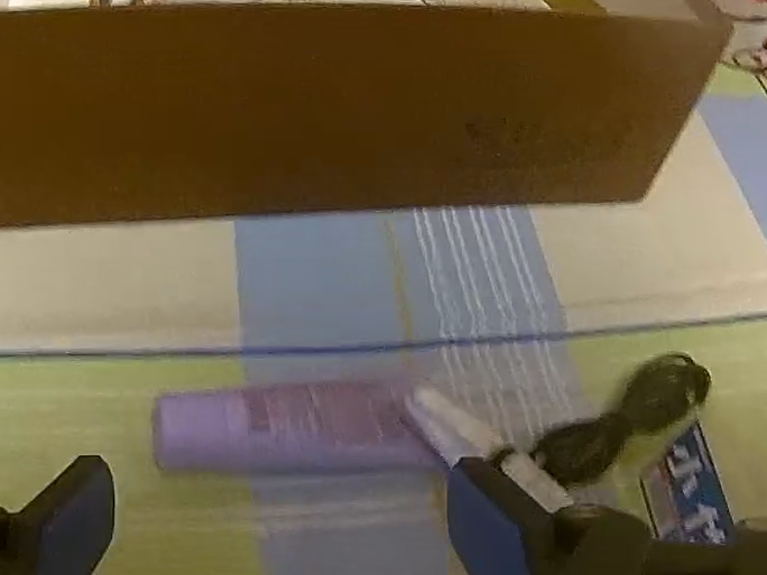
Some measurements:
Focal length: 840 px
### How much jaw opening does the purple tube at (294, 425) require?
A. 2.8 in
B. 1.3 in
B

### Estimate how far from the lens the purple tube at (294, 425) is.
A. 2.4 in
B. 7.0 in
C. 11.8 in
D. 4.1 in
C

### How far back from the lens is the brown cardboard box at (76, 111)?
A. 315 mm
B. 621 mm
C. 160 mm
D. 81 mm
A

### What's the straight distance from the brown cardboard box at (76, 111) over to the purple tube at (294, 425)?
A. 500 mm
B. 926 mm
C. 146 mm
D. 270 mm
C

